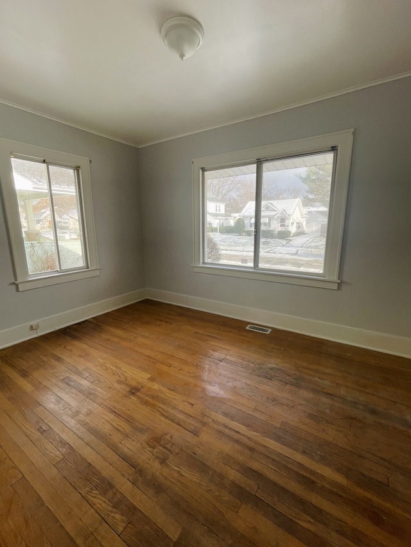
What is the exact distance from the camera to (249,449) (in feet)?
4.72

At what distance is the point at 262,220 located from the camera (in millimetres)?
3062

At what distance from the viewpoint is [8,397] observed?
6.16 feet

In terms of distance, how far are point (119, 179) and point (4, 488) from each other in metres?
3.68

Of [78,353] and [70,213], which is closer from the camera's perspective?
[78,353]

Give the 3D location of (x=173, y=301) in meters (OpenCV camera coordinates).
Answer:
(-0.57, 0.49, 4.10)

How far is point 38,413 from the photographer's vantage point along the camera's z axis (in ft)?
5.64

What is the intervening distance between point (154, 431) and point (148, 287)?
3.07m

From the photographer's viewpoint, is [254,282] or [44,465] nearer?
[44,465]

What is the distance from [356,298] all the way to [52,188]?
154 inches

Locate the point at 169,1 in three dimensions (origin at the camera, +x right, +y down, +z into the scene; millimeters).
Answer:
(-221, -1660, 1405)

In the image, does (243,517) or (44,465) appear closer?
(243,517)

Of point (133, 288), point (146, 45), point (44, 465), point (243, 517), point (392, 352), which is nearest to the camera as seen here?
point (243, 517)

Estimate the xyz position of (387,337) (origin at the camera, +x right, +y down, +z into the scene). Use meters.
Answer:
(1.96, 0.69, 2.49)

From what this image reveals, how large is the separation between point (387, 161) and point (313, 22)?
4.60 ft

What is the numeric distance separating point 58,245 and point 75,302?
33.0 inches

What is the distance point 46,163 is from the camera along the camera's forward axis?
9.38 ft

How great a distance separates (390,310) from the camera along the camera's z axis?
8.01 ft

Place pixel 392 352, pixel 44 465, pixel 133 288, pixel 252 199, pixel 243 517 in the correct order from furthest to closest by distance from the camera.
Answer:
pixel 133 288 > pixel 252 199 > pixel 392 352 > pixel 44 465 > pixel 243 517

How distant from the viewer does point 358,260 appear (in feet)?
8.25

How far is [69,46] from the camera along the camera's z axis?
68.6 inches

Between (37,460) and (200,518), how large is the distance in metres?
1.02

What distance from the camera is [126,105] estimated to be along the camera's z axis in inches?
103
